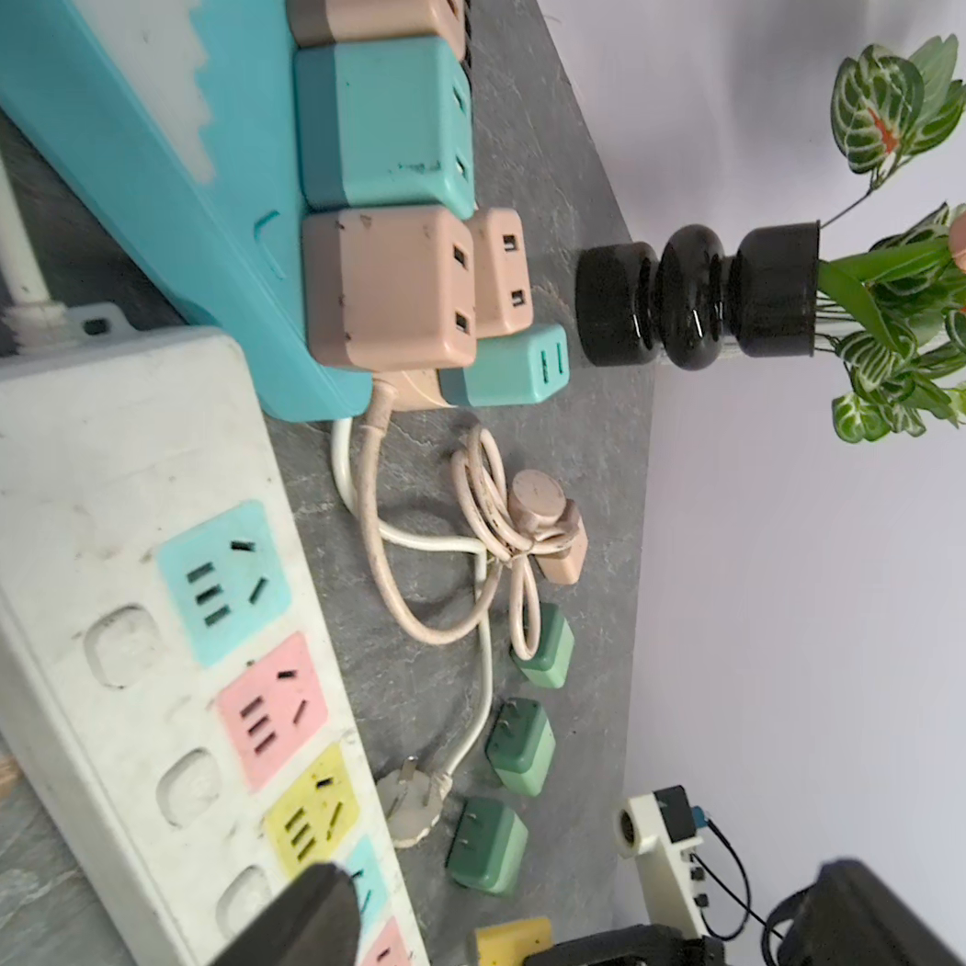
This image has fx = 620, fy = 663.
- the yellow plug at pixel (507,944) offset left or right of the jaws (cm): left 3
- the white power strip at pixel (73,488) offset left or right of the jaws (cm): left 11
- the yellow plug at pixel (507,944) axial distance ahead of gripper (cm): 13
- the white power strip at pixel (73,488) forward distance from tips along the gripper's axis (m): 0.06
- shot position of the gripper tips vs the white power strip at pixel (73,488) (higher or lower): lower
